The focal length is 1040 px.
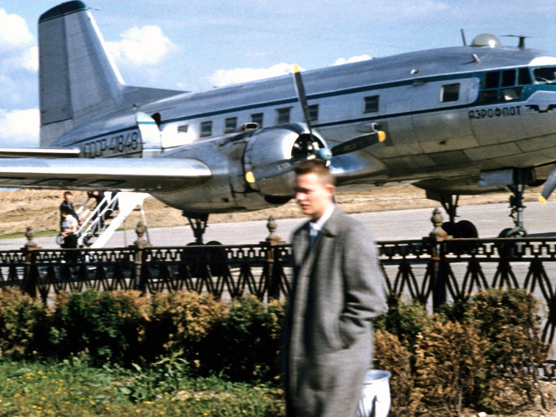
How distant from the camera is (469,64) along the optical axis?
76.2 ft

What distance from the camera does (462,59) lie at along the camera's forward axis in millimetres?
23418

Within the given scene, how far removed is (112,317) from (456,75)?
43.1 feet

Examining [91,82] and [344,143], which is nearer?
[344,143]

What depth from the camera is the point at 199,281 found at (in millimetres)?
13487

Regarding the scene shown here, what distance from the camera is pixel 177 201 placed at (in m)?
26.8

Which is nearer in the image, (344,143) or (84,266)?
(84,266)

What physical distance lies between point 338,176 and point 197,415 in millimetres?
15507

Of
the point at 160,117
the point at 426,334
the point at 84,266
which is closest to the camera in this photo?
the point at 426,334

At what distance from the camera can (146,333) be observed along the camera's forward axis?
38.8ft

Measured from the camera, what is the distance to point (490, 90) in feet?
74.5

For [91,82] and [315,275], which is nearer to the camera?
[315,275]

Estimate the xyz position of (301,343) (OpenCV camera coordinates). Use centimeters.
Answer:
(12, 71, 550)

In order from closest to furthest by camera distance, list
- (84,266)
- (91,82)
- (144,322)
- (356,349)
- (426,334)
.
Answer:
(356,349) → (426,334) → (144,322) → (84,266) → (91,82)

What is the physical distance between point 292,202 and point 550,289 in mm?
33378

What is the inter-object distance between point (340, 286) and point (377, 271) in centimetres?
21

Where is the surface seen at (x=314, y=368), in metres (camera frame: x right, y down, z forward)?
(0.18, 0.83, 5.43)

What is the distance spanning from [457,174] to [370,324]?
64.3 feet

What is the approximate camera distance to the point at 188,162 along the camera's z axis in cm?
2553

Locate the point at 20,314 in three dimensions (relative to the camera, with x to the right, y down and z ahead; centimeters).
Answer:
(-330, 136, 1325)

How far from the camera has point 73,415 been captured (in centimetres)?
944

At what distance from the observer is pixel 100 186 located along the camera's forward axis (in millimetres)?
27484

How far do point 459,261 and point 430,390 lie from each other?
2.84 metres
